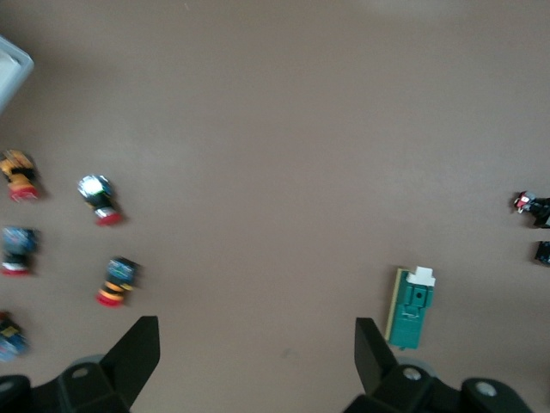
Query: What about the load switch, within 800 mm of the jaw tips? (Y/N)
Result: Y
